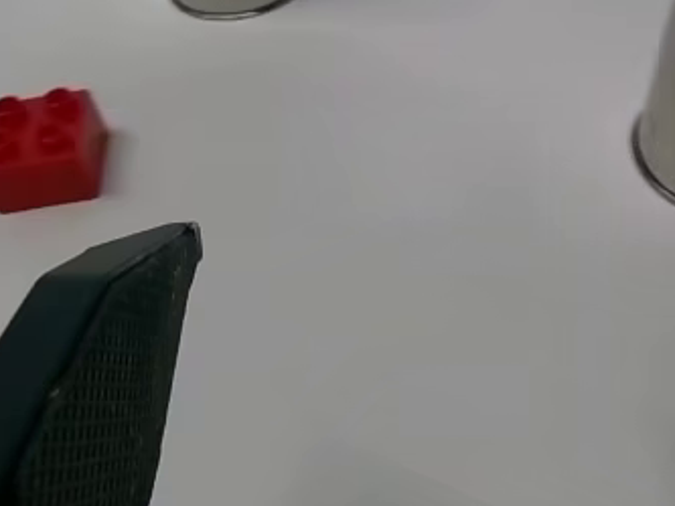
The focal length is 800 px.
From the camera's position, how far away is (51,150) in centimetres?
22.4

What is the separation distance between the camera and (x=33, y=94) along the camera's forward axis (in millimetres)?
272

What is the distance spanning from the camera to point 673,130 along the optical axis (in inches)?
7.67

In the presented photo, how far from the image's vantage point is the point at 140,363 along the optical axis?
0.08m

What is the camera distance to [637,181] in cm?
21.0

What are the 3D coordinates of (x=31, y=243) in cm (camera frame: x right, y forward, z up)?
(-8.5, 22.9, 0.3)

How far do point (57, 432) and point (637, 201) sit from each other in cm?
17.5

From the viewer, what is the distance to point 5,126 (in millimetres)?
233

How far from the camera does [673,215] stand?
201 millimetres

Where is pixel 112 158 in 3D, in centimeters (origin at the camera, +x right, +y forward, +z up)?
(-6.8, 24.6, 2.9)

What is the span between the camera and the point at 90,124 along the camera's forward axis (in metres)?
0.24

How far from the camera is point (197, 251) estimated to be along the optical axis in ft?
0.35

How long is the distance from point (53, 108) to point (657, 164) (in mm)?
169

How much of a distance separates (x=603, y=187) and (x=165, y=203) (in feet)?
0.40

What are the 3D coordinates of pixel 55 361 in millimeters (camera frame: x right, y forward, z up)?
(-23, 68, -9)
